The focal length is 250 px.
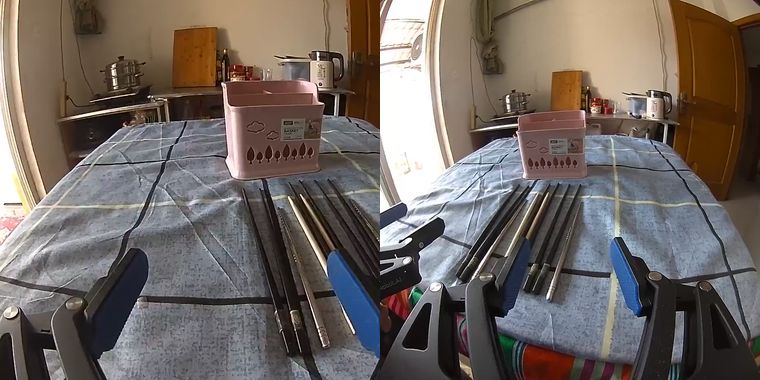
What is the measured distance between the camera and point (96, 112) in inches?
54.06

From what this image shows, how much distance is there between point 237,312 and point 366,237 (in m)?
0.16

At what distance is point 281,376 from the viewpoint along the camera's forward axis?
4.69 inches

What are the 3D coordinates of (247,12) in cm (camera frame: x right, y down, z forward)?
(34.7, -125.9, 141.2)

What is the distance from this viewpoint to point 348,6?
3.266 feet

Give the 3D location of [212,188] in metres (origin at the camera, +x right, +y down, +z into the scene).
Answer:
(0.030, -0.002, 0.347)

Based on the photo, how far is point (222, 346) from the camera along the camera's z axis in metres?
0.15

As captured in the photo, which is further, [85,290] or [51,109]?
[51,109]

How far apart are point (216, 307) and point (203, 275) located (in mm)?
37

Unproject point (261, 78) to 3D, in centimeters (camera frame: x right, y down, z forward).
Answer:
(47.6, -78.2, 157.3)

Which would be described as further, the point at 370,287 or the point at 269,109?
the point at 269,109

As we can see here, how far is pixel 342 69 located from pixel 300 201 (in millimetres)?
1300

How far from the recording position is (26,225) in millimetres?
319

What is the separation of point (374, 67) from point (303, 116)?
4.702 feet

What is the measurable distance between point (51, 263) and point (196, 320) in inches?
6.99

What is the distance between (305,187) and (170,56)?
1.66 m

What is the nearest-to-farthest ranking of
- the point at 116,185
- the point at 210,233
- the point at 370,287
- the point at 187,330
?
the point at 370,287 < the point at 187,330 < the point at 210,233 < the point at 116,185

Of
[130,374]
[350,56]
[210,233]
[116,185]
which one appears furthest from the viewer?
[350,56]

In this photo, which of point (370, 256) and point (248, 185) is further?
point (248, 185)

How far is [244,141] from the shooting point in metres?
0.35

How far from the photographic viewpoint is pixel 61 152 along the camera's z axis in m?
1.50

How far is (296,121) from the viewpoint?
1.083ft

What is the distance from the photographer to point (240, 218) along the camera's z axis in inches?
11.04
